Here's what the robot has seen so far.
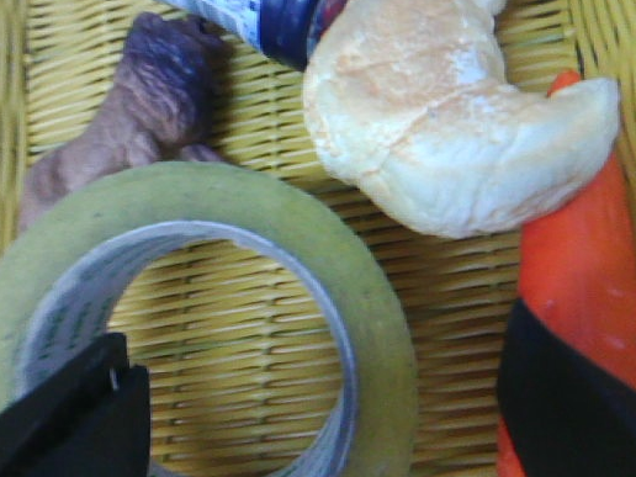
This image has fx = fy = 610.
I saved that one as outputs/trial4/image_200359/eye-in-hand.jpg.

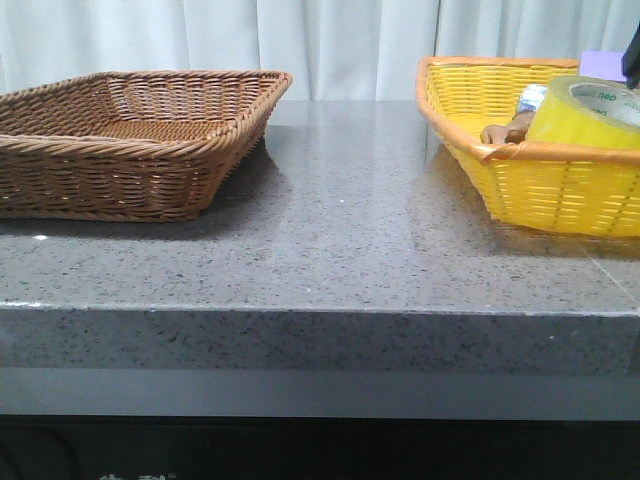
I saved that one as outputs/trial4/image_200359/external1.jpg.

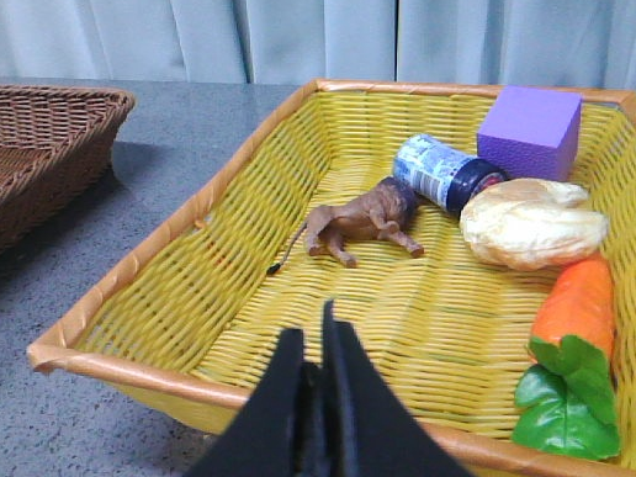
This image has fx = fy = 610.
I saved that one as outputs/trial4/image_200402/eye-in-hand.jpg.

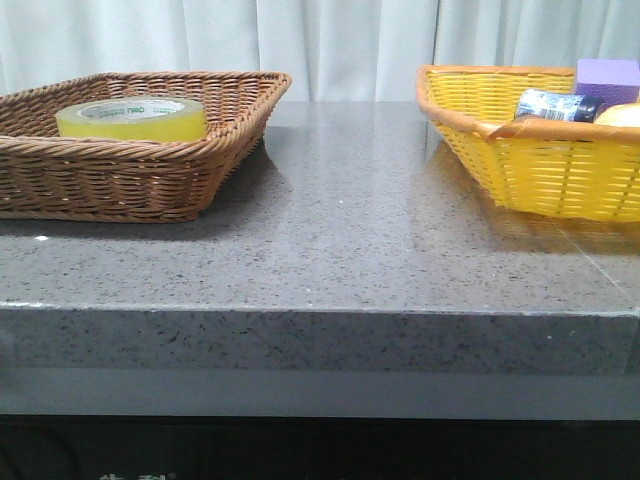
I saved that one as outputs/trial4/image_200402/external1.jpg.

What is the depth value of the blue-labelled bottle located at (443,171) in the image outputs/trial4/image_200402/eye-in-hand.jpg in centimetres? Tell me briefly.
The depth is 44.8 centimetres.

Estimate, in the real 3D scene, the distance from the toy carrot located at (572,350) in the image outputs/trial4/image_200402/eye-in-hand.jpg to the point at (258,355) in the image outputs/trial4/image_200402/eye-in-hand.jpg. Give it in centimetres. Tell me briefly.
Roughly 16.9 centimetres in a straight line.

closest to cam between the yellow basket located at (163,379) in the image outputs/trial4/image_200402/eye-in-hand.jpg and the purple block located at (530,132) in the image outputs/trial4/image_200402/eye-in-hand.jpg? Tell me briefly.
The yellow basket is the nearer one.

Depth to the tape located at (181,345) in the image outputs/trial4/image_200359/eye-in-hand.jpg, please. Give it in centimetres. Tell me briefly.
It's 21.8 centimetres away.

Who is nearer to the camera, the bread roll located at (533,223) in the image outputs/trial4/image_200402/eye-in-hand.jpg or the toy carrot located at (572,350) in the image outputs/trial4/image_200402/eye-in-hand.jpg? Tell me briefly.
The toy carrot is closer.

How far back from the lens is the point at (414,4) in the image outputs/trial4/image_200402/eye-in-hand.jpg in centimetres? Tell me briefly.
68.0 centimetres or so.

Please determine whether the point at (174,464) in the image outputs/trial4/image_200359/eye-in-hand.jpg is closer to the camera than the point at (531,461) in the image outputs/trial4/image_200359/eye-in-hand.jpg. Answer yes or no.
no

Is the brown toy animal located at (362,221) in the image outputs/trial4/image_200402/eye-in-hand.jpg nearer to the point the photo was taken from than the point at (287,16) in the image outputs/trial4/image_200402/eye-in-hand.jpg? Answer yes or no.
yes

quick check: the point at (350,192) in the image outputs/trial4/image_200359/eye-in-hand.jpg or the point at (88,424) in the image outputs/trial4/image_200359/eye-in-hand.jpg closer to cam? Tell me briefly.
That's the point at (88,424) in the image outputs/trial4/image_200359/eye-in-hand.jpg.

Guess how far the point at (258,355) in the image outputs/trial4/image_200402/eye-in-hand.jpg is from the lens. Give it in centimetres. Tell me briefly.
35.2 centimetres or so.

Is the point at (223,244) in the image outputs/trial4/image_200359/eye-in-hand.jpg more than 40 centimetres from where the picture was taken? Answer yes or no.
no

